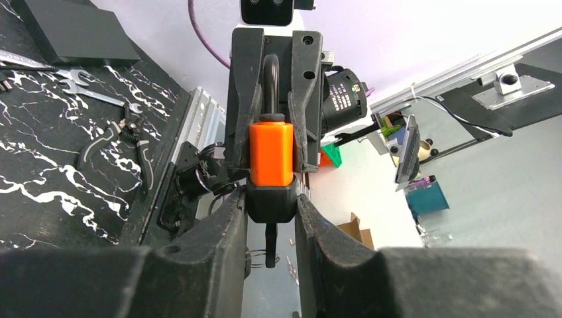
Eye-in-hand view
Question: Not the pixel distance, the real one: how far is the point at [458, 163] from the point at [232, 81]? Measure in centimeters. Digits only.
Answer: 300

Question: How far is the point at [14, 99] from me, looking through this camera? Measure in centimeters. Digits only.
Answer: 36

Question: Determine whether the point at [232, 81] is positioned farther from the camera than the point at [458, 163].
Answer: No

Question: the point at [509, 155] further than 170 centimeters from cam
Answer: Yes

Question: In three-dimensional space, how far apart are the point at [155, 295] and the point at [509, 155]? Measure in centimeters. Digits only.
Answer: 315

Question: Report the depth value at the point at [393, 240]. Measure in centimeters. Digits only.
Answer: 233

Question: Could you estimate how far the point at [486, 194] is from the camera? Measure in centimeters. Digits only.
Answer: 236

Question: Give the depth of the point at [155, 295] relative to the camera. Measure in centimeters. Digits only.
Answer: 4

